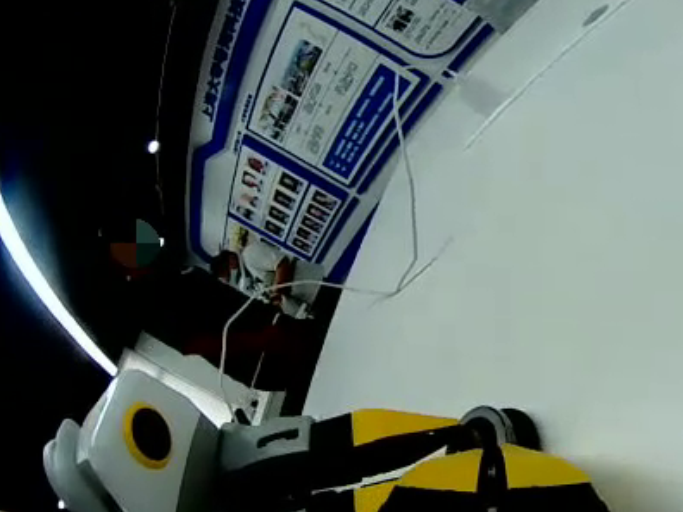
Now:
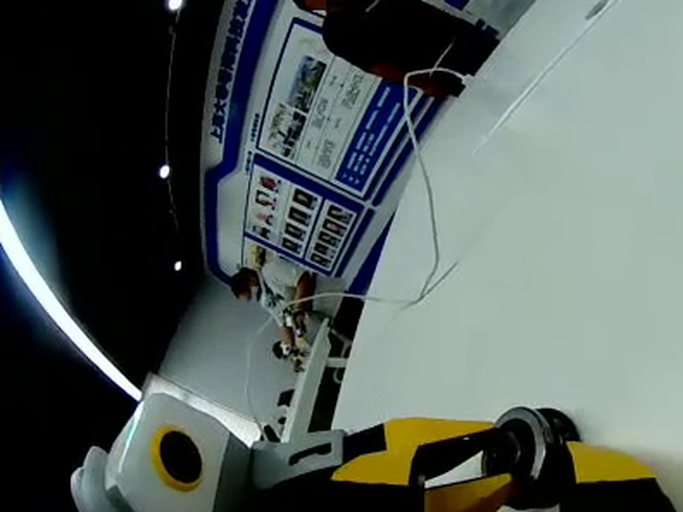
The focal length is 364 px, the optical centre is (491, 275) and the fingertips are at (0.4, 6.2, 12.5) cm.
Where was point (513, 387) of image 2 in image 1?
[482, 384]
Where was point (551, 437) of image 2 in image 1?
[512, 438]
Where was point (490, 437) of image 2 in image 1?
[454, 433]
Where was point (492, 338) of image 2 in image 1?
[463, 336]
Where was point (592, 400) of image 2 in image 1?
[556, 403]
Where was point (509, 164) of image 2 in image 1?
[494, 165]
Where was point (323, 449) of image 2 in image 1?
[290, 434]
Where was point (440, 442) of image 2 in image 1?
[405, 435]
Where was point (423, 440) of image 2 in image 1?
[388, 432]
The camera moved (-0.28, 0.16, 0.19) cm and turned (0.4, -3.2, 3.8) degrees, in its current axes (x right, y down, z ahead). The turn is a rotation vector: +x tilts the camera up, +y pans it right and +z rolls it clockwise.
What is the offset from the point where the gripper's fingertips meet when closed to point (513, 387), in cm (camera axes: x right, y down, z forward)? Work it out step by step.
In image 1: (482, 384)
Lens distortion: small
Without the rotation = (482, 384) rotated by (-0.4, 3.2, -3.8) degrees = (510, 387)
Shift in x = 510 − 513 = -3 px, too small to triangulate
Estimated depth ≈ 18.3 cm
Right of the camera ≈ 1.1 cm
Down from the camera ≈ 5.8 cm
From the fingertips = (right, down, depth) − fingertips = (1.1, 5.8, 18.3) − (0.4, 6.2, 12.5) = (0.7, -0.4, 5.8) cm
Would closing now pinch that exact spot? no
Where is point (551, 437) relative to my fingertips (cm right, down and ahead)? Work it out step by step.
In image 1: (512, 438)
Lens distortion: too large to triangulate
Estimated depth ≈ 12.2 cm
Right of the camera ≈ 2.2 cm
Down from the camera ≈ 5.9 cm
From the fingertips = (right, down, depth) − fingertips = (2.2, 5.9, 12.2) − (0.4, 6.2, 12.5) = (1.8, -0.3, -0.3) cm
Would closing now pinch that exact spot? yes
